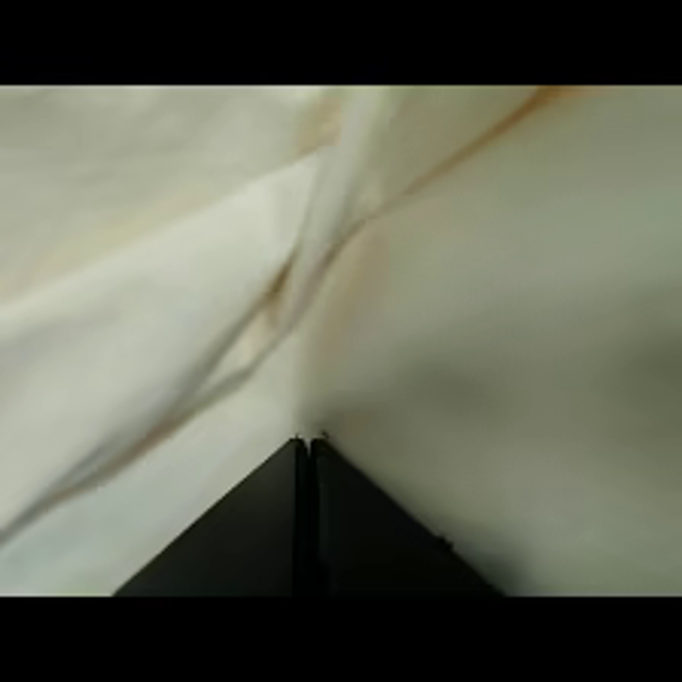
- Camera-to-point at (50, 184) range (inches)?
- 5.6 inches
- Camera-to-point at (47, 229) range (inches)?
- 5.7 inches
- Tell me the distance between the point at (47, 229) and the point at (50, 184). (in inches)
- 0.4 inches
